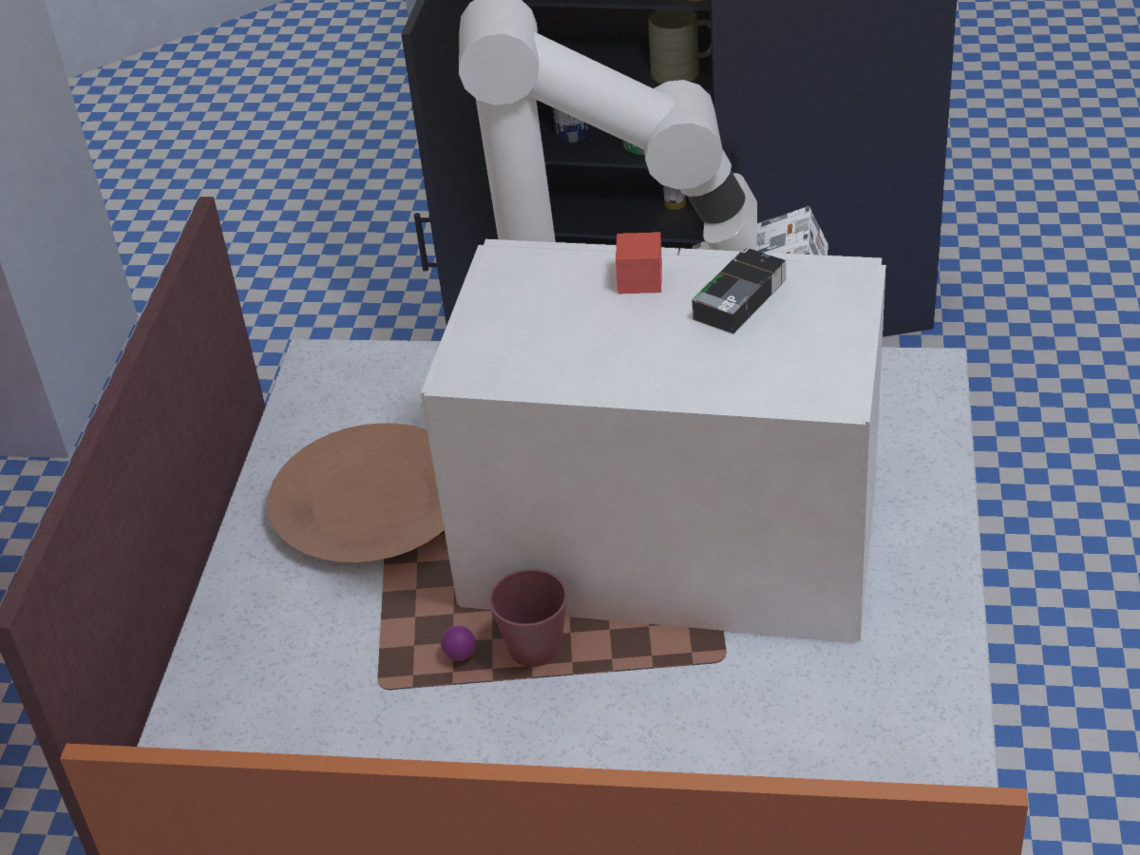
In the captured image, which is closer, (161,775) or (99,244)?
(161,775)

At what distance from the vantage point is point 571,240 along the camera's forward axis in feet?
12.05

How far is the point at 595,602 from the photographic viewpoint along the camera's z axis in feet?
6.76

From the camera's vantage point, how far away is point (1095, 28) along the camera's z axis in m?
4.22

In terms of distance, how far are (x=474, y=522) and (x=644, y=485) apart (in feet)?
0.69

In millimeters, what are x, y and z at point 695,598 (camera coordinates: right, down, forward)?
(142, 193, 2025)

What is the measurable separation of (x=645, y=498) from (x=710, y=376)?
0.507ft

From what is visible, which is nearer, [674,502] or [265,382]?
[674,502]

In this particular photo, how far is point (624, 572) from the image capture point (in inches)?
79.49

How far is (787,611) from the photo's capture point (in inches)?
79.15

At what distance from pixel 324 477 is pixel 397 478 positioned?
9.5 centimetres

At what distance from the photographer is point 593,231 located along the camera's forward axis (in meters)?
3.45

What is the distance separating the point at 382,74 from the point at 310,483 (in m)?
2.23

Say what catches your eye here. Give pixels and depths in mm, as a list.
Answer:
- cube [638, 263]: 1978 mm
- cup [528, 607]: 2059 mm

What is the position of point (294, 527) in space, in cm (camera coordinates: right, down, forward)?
(-34.0, 12.4, 221.6)

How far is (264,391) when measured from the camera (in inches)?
134.87

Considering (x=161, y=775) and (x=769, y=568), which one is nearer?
(x=161, y=775)

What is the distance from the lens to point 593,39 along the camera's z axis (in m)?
3.35
